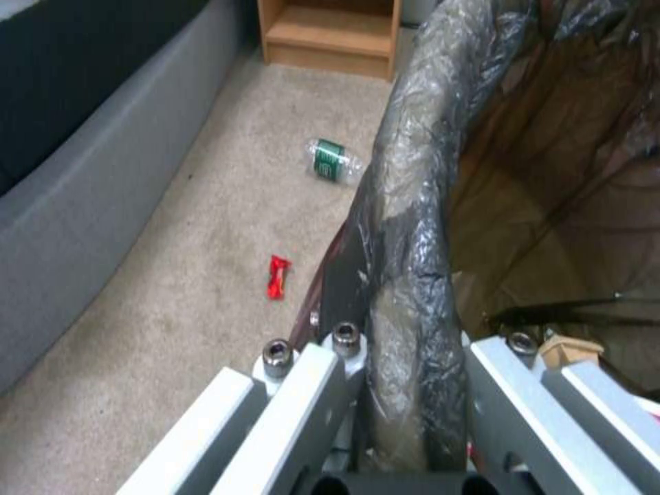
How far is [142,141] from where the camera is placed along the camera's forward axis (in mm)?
623

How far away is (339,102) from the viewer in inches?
35.60

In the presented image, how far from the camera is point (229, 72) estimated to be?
980mm

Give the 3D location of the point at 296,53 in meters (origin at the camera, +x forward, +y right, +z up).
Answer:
(0.985, -0.099, 0.437)

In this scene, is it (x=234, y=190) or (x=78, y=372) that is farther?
(x=234, y=190)

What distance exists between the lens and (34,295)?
0.479 m

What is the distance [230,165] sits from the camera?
0.774 m

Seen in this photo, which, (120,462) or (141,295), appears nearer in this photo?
(120,462)

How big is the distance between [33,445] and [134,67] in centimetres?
47.7

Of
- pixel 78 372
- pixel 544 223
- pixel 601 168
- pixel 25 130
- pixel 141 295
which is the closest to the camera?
pixel 601 168

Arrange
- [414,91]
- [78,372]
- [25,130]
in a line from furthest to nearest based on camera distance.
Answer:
[78,372] > [25,130] > [414,91]

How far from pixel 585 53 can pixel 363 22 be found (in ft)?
3.127

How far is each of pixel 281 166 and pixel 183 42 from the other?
10.96 inches

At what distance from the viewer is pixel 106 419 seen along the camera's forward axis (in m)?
0.480

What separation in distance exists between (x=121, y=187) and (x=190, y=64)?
280mm

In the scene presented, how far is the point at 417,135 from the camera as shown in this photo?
112 millimetres

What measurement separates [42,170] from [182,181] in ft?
0.937

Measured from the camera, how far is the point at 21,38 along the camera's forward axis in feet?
1.363

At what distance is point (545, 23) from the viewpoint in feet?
0.531

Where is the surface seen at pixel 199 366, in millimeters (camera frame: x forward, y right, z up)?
(522, -203, -134)

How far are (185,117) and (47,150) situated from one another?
31.8 cm

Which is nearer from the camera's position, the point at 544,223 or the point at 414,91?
the point at 414,91

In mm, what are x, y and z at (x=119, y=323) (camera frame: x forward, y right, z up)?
(561, -354, -90)
